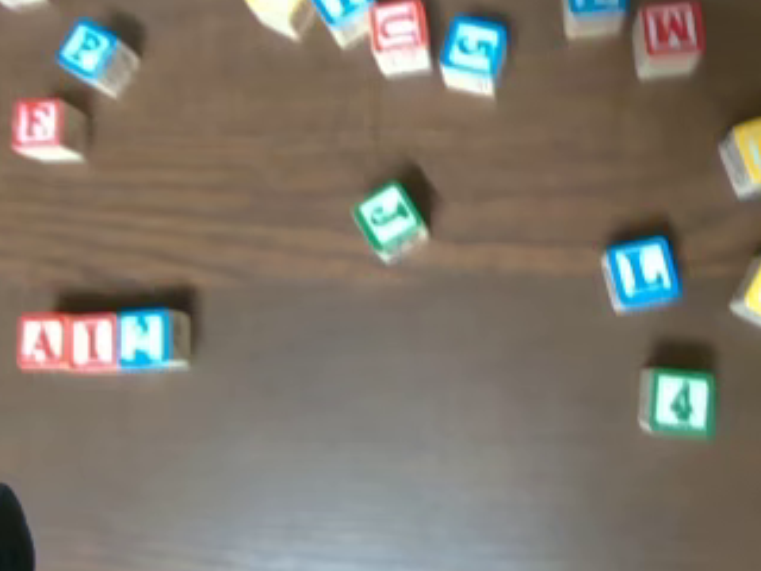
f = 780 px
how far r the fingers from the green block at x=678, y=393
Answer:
around 317 mm
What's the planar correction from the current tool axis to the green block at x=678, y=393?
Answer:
right: 137 mm and down: 151 mm
